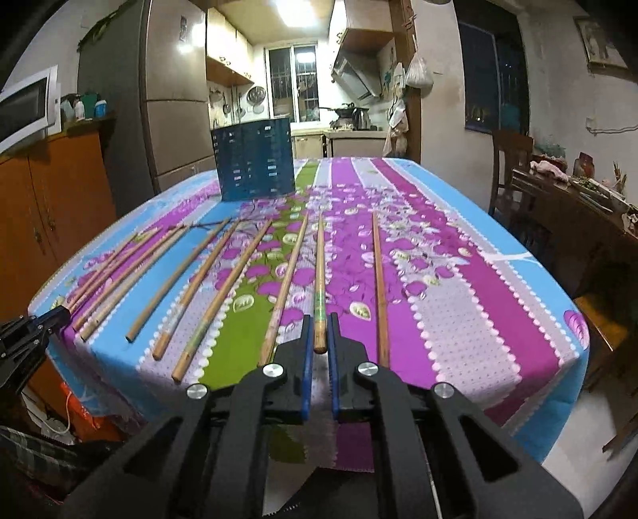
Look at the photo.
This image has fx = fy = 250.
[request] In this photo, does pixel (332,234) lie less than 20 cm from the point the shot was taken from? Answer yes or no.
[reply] no
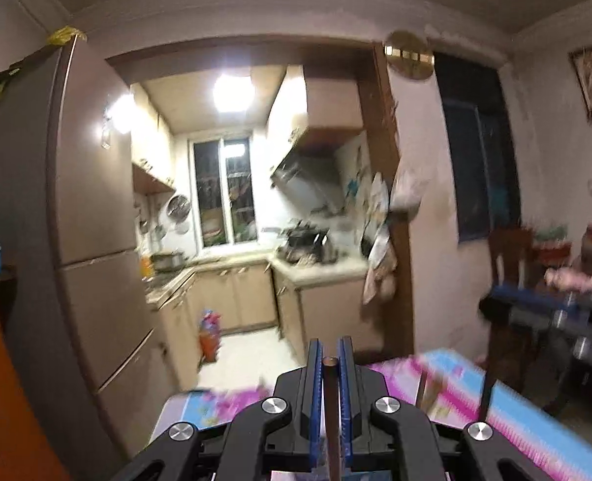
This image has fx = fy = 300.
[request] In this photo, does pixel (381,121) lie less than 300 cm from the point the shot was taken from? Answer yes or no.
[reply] yes
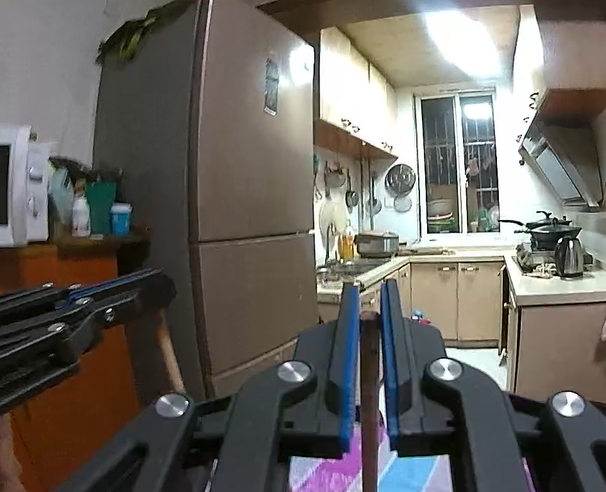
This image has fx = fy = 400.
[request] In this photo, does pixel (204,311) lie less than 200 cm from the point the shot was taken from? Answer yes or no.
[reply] yes
